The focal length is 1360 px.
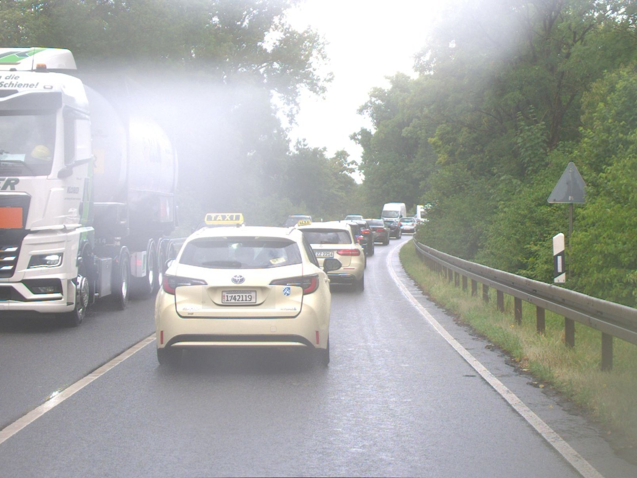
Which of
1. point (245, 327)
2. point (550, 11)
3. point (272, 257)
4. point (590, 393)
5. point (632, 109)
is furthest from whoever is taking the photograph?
point (550, 11)

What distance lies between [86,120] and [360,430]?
10138 mm

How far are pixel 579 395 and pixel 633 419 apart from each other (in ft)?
4.25

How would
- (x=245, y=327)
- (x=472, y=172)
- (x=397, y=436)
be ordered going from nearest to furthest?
1. (x=397, y=436)
2. (x=245, y=327)
3. (x=472, y=172)

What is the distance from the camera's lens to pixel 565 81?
146 ft

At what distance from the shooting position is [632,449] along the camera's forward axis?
29.9 feet

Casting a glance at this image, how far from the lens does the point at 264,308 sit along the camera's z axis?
1282cm

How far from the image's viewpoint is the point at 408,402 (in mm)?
11282

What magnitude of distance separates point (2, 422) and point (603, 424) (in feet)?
14.7

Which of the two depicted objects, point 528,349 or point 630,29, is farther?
point 630,29

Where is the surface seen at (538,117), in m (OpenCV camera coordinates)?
(7.23, -3.98, 45.01)

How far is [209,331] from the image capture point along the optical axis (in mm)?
12761

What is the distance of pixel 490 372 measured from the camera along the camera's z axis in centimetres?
1373

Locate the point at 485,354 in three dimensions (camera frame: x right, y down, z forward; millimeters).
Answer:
(1923, 1313, 15683)

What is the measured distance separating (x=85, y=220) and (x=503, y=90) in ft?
82.6

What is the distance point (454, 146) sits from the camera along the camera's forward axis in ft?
235

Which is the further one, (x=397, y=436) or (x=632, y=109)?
(x=632, y=109)

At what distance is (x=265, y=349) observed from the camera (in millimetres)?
12775

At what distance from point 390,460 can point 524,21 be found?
37.5 meters

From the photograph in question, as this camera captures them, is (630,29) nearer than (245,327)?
No

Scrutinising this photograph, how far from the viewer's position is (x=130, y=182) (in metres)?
22.9

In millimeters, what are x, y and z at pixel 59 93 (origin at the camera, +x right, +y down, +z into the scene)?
(-3603, -2016, 18939)

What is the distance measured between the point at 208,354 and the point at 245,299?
2.08 feet
